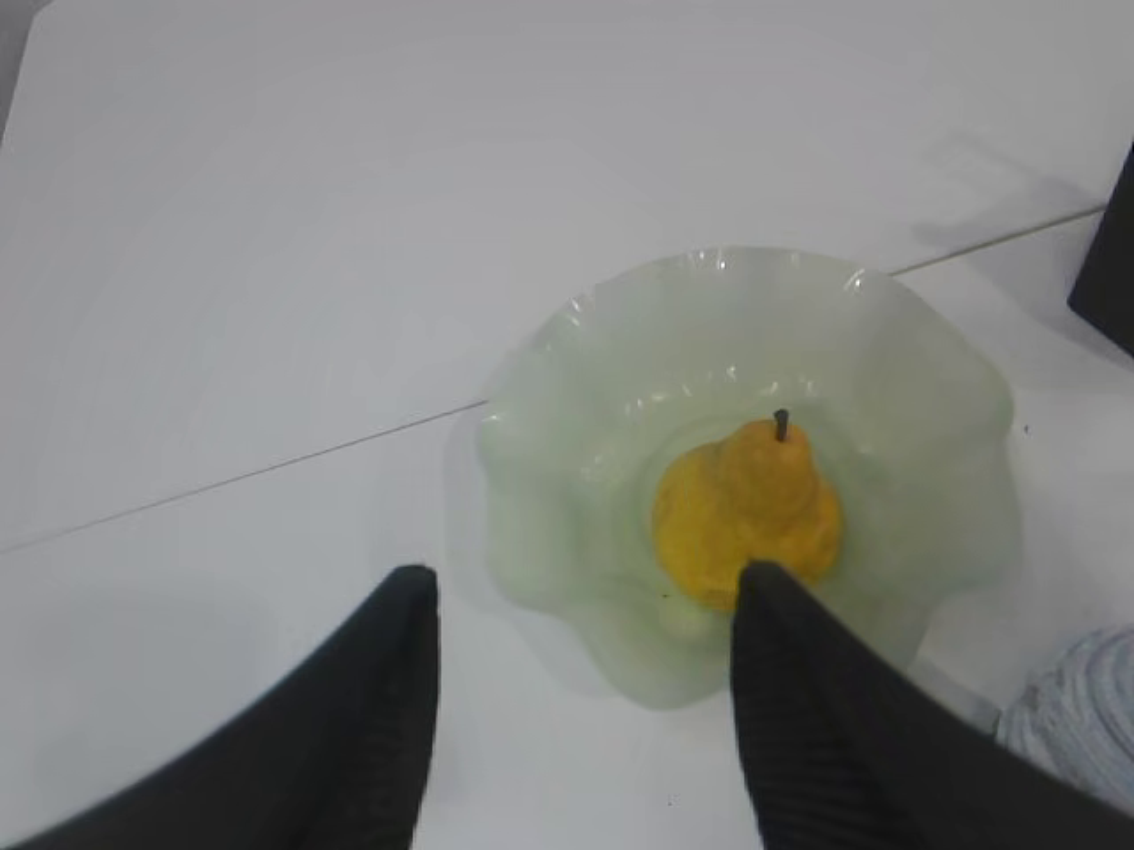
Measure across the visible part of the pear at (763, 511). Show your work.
True span ≈ 7.5 cm
Opposite edges: (658, 561), (827, 481)
Span in pixels = √((827 - 658)² + (561 - 481)²) = 187 px
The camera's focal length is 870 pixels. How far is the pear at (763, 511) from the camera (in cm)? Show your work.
Depth = focal length × true span / span in pixels = 870 × 7.5 / 187 = 34.9 cm
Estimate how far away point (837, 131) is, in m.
0.54
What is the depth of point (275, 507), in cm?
45.6
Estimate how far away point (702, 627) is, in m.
0.37
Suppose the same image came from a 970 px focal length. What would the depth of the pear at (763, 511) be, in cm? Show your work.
Depth = focal length × true span / span in pixels = 970 × 7.5 / 187 = 38.9 cm
